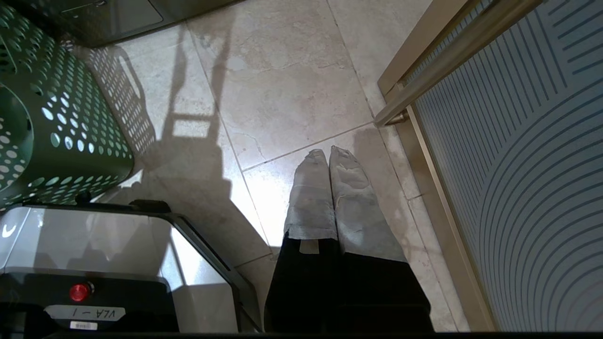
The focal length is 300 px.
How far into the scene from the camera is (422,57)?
1.587 ft

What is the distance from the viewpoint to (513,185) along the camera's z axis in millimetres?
408

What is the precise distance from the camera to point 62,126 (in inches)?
17.88

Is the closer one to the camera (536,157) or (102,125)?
(536,157)

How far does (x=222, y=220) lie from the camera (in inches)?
27.02

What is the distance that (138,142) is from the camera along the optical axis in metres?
0.684

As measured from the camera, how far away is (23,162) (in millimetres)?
604

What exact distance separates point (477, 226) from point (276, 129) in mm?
442

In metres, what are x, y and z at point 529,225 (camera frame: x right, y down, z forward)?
(0.287, 0.071, 0.407)

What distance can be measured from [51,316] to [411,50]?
68.3cm

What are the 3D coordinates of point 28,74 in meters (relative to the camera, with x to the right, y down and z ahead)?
(-0.407, -0.139, 0.429)

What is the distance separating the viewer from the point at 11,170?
1.902ft

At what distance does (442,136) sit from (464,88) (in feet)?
0.377

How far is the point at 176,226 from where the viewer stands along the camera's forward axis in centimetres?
44.3

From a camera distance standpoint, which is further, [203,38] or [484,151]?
[203,38]

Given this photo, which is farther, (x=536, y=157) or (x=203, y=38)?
(x=203, y=38)

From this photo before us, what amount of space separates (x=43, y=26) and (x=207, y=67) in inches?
11.87

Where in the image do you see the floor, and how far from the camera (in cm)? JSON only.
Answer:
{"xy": [282, 70], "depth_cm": 69.9}
